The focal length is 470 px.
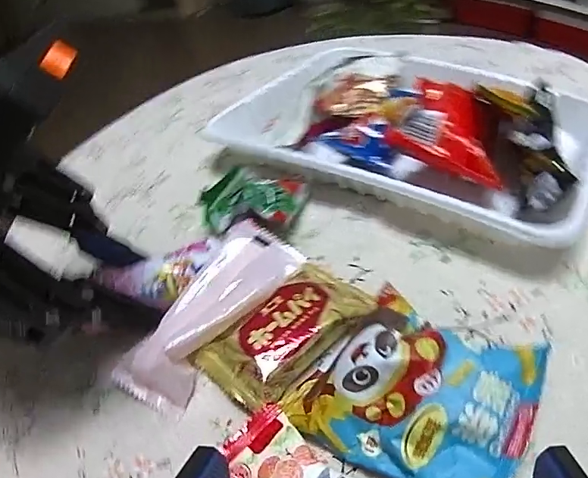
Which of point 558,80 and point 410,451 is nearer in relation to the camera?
point 410,451

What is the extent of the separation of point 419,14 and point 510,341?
6.605 feet

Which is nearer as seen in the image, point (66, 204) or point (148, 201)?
point (66, 204)

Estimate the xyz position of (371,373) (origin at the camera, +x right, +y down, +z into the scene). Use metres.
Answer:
(0.030, 0.052, 0.174)

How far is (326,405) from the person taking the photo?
0.582 ft

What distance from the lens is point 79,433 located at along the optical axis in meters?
0.204

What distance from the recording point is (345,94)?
34.5 cm

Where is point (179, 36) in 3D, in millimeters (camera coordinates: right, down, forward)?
(-672, -1147, 2402)

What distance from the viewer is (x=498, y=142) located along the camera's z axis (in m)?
0.296

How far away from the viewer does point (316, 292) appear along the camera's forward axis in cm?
22.7

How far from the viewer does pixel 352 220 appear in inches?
11.28

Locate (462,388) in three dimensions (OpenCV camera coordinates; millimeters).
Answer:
(61, 54, 156)

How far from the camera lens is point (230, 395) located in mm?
206

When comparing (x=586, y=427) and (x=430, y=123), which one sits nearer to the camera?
(x=586, y=427)

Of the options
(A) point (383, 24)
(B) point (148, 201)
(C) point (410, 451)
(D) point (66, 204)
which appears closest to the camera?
(C) point (410, 451)

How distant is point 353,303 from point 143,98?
1841mm

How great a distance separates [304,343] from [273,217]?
3.51 inches

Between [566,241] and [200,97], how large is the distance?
0.400 meters

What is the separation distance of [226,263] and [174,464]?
0.336ft

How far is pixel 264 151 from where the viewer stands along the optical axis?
1.046ft

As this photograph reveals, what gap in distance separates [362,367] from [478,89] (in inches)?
8.96

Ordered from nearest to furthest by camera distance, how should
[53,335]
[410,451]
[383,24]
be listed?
1. [410,451]
2. [53,335]
3. [383,24]

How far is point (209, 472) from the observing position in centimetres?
9.7
